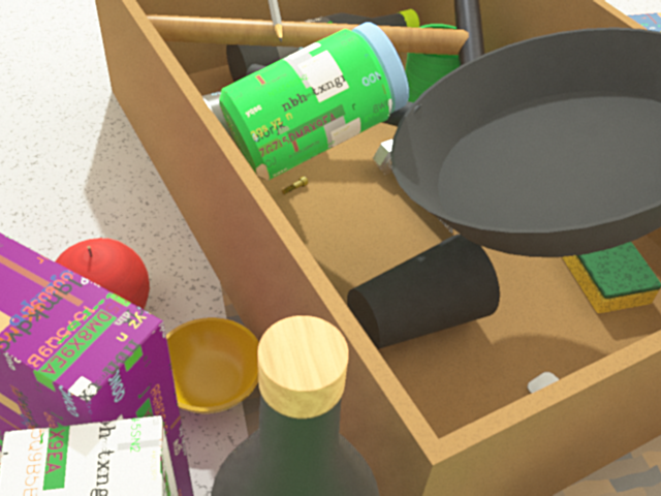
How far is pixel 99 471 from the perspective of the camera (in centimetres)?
33.1

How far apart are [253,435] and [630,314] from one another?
1.485ft

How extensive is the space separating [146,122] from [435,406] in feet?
1.257

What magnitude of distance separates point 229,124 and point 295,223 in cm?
15.7

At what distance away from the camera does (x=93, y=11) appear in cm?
94.6

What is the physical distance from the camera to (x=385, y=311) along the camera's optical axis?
1.858ft

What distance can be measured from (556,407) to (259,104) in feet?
0.937

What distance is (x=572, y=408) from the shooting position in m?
0.416

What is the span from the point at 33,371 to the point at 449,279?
33.2 cm

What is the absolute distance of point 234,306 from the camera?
25.00 inches

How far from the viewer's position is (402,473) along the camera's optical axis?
0.407 meters

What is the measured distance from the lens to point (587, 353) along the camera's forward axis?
62.3 cm

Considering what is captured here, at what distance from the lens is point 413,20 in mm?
891

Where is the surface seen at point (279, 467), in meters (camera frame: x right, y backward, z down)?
(-0.019, -0.280, 0.082)

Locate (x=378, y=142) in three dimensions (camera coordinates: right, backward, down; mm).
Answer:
(51, -796, -113)

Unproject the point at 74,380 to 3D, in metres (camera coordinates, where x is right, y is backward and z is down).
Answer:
(-0.118, -0.344, 0.061)

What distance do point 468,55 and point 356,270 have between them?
24.9 cm

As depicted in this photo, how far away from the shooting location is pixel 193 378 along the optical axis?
1.914 feet
